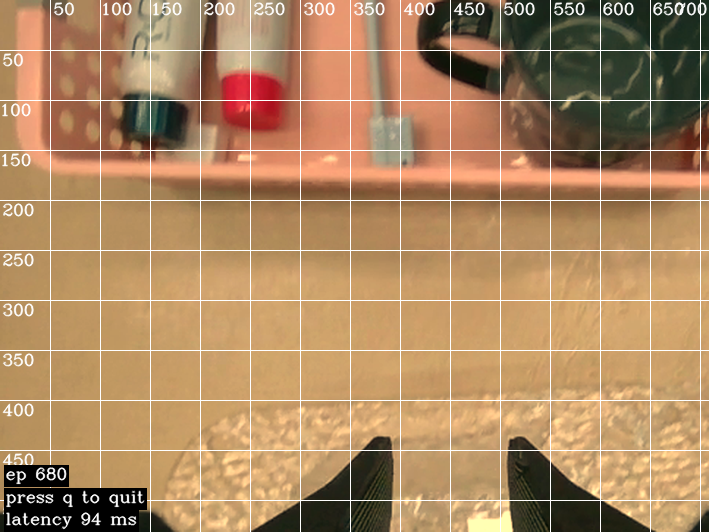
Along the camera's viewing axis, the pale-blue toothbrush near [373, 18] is 320 millimeters out.
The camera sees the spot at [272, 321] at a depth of 338 millimeters.
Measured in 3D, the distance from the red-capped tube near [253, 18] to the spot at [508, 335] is 194 millimeters.
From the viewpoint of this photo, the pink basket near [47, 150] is 270 millimeters away.
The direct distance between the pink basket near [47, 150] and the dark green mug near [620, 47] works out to 252 millimeters.
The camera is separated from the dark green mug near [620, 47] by 292 millimeters.
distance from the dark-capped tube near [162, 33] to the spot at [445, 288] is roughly 174 millimeters
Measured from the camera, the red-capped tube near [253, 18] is 311 millimeters away.
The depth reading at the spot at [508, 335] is 312 millimeters.
